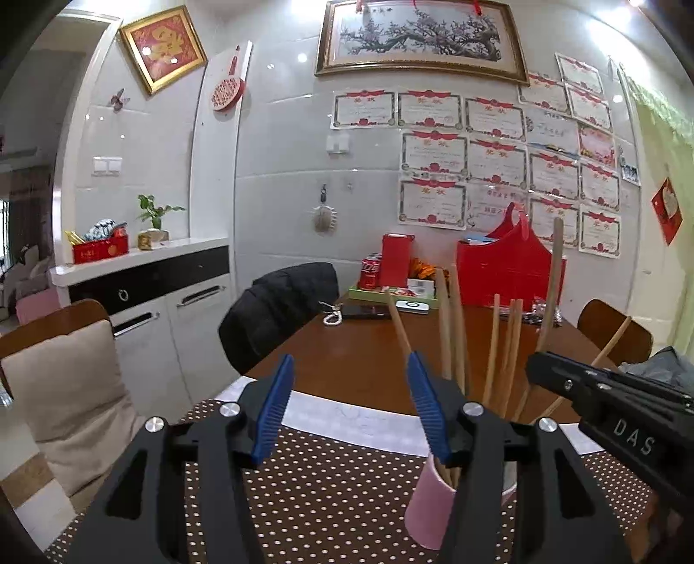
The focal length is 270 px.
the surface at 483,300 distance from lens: 83.9 cm.
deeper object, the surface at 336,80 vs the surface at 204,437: The surface at 336,80.
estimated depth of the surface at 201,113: 112.5 cm.
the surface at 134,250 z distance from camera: 85.2 cm.
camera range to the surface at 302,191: 112.6 cm.
